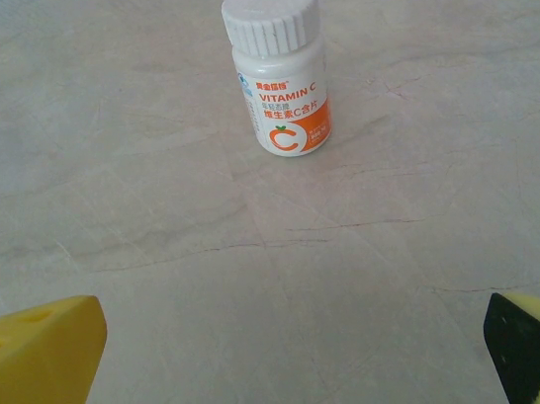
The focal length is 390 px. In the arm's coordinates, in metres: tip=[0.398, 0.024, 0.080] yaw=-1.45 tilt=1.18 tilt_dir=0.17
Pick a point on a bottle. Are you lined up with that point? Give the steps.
Bottle: pixel (277, 68)
Spot straight below the gripper: (317, 382)
Offset right in the picture ≈ -0.008 m
Offset up in the picture ≈ 0.109 m
Picture right, in the arm's axes = (cos(yaw), sin(yaw)) = (cos(-1.45), sin(-1.45)) = (0.121, -0.993)
Picture up, in the arm's axes = (-sin(yaw), cos(yaw)) = (0.993, 0.121)
Move = offset right * picture right + offset up * picture up = -0.008 * (0.121, -0.993) + 0.109 * (0.993, 0.121) = (0.107, 0.021) m
New position = tip + move = (0.398, 0.024) + (0.107, 0.021) = (0.505, 0.045) m
Length of the move = sqrt(0.107^2 + 0.021^2) = 0.109 m
Lined up (within 0.02 m)? 0.109 >= 0.02, so no
